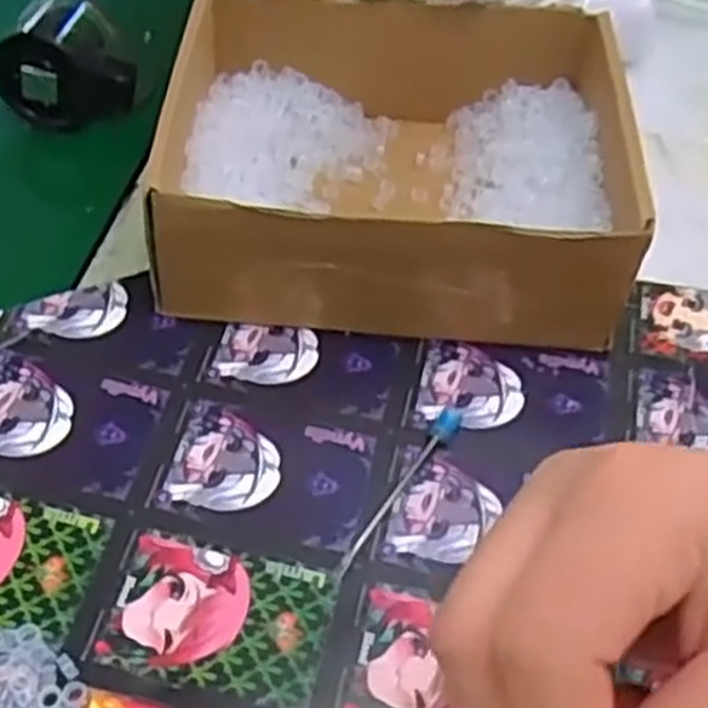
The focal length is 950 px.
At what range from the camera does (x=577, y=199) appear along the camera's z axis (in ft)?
1.467

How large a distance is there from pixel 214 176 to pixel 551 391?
0.187 meters

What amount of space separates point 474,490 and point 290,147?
8.50 inches

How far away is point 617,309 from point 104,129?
31.6 centimetres

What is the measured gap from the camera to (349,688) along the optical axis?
1.070 ft

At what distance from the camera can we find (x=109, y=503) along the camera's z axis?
0.371m

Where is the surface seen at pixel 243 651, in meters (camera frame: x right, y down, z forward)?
(-0.040, 0.107, 0.333)

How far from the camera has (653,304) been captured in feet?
1.501

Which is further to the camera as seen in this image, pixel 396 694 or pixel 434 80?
pixel 434 80

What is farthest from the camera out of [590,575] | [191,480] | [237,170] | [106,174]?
[106,174]

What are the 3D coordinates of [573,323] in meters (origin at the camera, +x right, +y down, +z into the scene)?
(0.096, -0.013, 0.431)

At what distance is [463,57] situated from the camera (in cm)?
51.3

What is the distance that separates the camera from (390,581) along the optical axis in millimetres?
357

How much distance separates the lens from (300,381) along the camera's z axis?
0.419 metres

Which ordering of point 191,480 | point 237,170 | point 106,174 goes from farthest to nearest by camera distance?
point 106,174 → point 237,170 → point 191,480

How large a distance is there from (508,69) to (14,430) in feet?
1.034

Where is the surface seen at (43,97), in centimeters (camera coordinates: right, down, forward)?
(-17.7, -14.5, 53.5)

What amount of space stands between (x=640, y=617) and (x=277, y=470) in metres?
0.218

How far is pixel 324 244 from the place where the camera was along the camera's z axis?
395 mm

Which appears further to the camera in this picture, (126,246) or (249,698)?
(126,246)

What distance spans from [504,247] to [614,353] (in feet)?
0.264

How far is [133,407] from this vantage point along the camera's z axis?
0.402m

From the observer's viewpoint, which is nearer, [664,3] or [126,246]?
[126,246]
